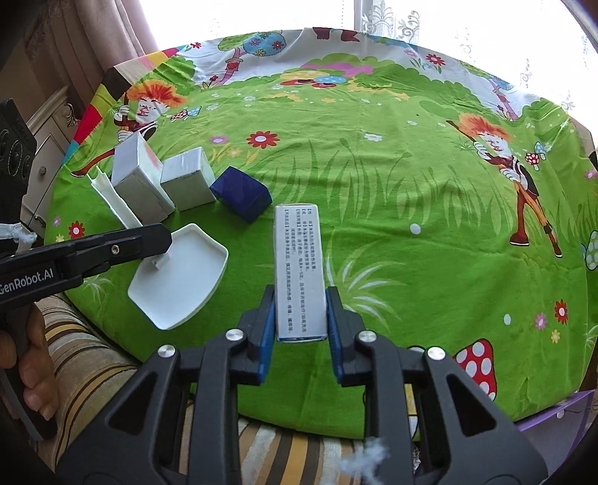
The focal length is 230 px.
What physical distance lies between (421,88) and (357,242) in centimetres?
34.9

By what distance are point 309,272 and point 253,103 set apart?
0.973 feet

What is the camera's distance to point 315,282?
108 millimetres

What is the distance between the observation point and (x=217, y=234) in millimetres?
188

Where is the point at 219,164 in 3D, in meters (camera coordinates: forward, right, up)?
(0.232, -0.090, 0.073)

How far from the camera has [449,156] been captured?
0.716ft

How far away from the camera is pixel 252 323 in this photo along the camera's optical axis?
0.282 feet

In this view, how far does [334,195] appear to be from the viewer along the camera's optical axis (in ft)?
0.650

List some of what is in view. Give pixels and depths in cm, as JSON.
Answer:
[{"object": "printed carton", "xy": [299, 272], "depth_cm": 11.1}, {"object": "tall white box", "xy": [136, 178], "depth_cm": 15.1}]

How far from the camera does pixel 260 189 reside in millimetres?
176

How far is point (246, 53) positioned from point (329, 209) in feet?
1.500

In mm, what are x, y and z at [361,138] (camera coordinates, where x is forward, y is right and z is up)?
(238, 66, 105)

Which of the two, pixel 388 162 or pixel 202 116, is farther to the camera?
pixel 202 116

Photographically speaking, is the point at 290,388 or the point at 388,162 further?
the point at 388,162

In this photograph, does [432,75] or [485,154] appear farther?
[432,75]

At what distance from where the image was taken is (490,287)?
0.141m

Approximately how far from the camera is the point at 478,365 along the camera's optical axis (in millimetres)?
112

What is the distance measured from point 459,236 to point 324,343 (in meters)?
0.144
